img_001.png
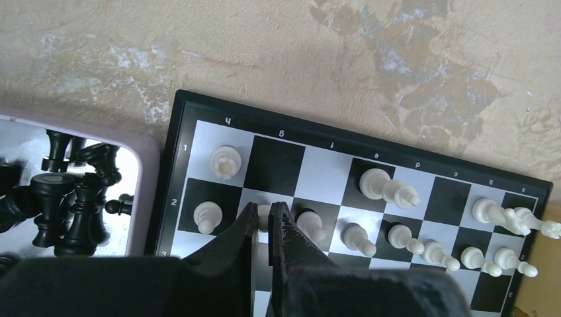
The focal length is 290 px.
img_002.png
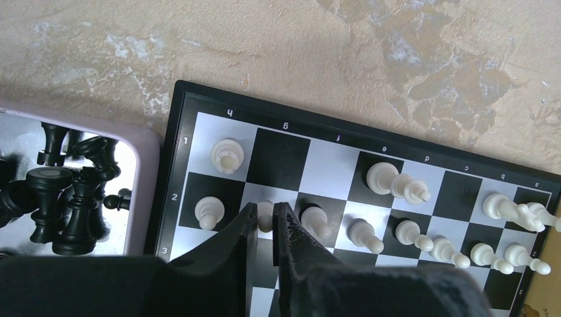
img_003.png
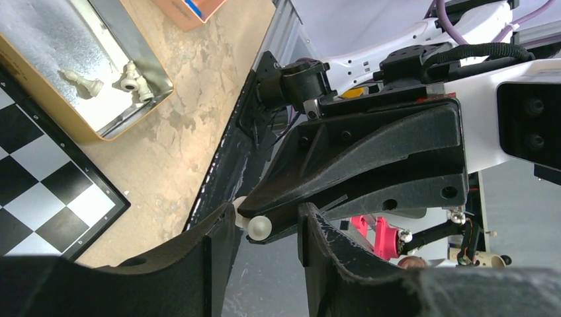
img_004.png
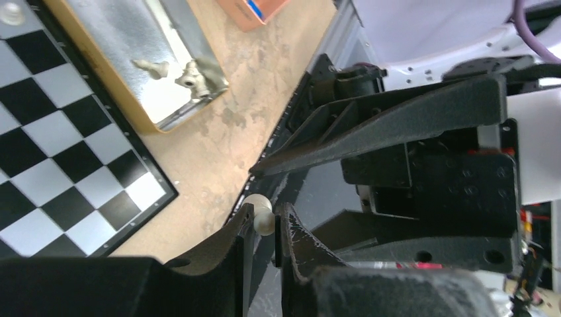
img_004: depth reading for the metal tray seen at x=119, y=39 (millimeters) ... 308
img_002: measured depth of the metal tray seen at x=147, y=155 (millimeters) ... 129
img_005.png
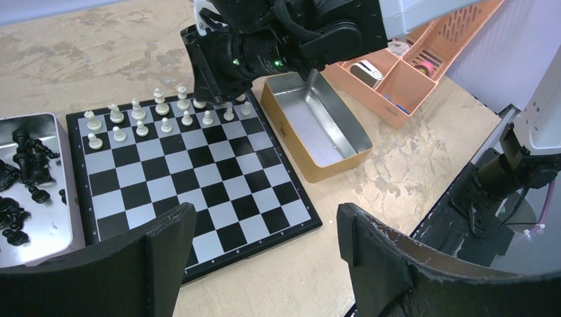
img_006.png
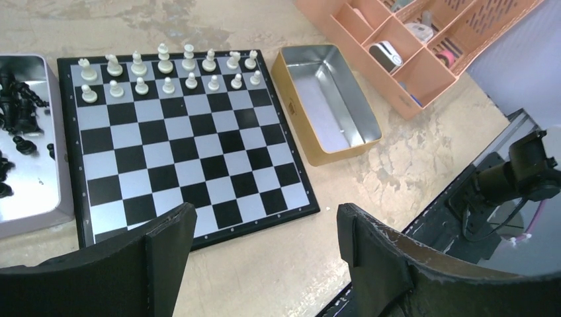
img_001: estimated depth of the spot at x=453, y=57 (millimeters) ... 202
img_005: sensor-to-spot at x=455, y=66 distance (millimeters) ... 725
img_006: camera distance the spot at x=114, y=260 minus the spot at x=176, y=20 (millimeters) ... -386
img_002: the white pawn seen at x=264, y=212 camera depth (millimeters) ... 157
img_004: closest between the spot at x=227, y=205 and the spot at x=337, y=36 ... spot at x=227, y=205
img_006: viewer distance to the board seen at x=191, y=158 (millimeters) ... 364
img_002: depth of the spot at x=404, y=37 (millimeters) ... 183
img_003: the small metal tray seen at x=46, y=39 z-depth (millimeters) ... 281
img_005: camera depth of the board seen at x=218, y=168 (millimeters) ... 408
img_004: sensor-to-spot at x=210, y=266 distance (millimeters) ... 68
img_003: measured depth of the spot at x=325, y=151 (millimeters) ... 177
